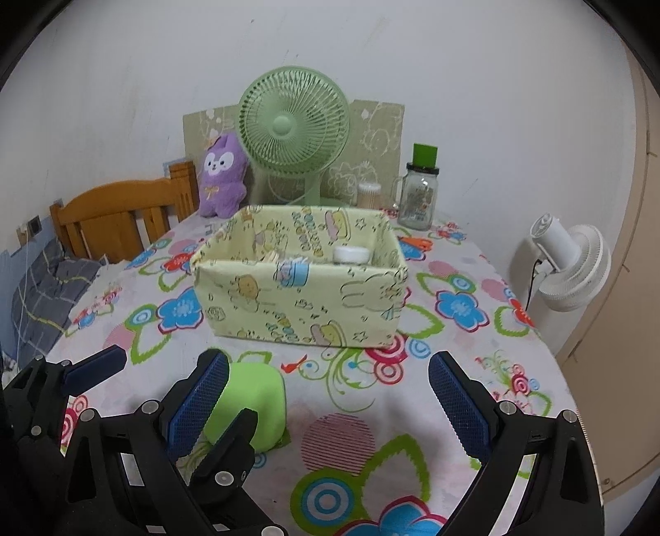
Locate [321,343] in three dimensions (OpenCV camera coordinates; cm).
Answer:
(-0.7, 6.1, 25.3)

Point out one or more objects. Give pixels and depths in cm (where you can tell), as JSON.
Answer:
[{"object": "white fan", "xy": [573, 268]}, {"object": "green cap", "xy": [425, 156], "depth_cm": 44.3}, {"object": "case", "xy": [252, 404]}, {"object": "white round lid", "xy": [351, 255], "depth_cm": 30.1}]

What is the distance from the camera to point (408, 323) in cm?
29.1

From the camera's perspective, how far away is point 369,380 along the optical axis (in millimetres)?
226

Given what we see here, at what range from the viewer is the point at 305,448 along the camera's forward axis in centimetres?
17.0

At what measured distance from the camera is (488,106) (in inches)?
17.67

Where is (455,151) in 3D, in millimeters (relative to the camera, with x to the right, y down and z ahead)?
(335, -344, 543)

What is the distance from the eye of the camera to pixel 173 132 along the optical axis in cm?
54.5

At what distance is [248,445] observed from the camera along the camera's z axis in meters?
0.09

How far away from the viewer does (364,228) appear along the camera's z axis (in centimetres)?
33.3

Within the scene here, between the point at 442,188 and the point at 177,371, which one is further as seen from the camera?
the point at 442,188

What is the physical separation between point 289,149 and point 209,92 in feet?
1.28

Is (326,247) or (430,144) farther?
(430,144)

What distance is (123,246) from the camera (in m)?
0.73

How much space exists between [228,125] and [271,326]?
58.9cm

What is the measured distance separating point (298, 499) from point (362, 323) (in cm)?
16.3

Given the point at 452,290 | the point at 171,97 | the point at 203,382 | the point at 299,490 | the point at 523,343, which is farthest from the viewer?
the point at 171,97

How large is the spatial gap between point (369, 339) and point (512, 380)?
6.78 inches
